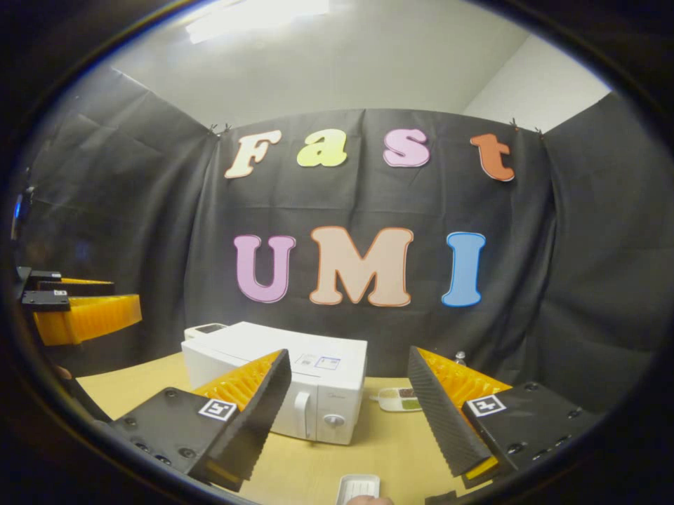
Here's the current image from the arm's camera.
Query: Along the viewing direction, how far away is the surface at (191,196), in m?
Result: 0.954 metres.
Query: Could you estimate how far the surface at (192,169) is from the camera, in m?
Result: 0.945 metres.
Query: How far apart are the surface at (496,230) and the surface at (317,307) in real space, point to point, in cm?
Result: 78.3 centimetres.
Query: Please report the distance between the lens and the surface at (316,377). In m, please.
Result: 0.376 metres.
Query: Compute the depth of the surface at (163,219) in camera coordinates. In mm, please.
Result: 813 millimetres.
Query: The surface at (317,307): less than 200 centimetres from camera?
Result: Yes.
